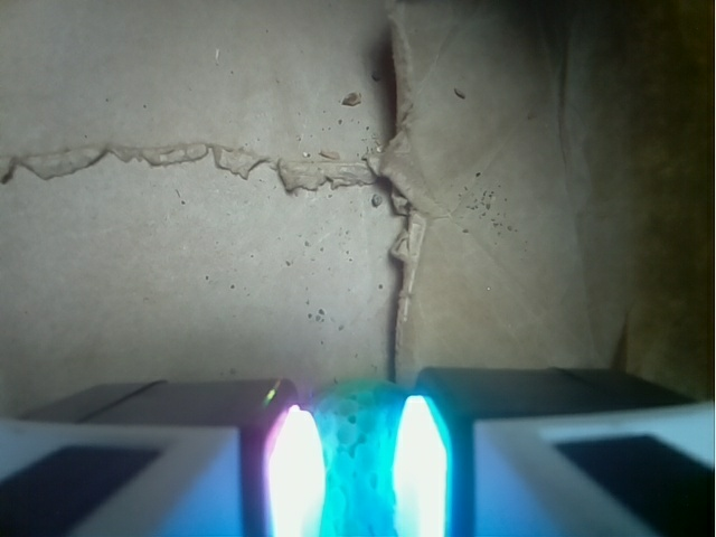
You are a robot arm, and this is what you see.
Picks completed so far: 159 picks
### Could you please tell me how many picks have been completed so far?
159 picks

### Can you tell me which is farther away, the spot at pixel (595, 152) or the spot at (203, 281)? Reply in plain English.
Between the spot at pixel (595, 152) and the spot at (203, 281), the more distant from the lens is the spot at pixel (595, 152).

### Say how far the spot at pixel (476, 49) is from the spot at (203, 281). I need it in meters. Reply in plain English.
The spot at (203, 281) lies at a distance from the spot at pixel (476, 49) of about 0.083 m.

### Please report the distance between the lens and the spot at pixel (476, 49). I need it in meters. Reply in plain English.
In this image, the depth of the spot at pixel (476, 49) is roughly 0.086 m.

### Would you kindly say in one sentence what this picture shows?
A robot gripper with glowing cyan-white inner edges points toward a worn, brownish-grey surface that has ragged seams and scattered crumbs.

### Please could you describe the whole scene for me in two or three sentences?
The view looks onto a dull brownish-grey surface that resembles cardboard or heavy paper, with torn, ragged edges meeting near the middle and small dark specks scattered about. Two gripper jaws come in from the bottom, with bright cyan and white light on their inner sides and a bubbly blue-green area between them. The right side of the scene falls into brown shadow.

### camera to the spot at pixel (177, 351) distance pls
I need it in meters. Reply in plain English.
The camera sees the spot at pixel (177, 351) at a depth of 0.067 m.

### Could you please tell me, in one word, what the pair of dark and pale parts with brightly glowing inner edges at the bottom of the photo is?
Gripper

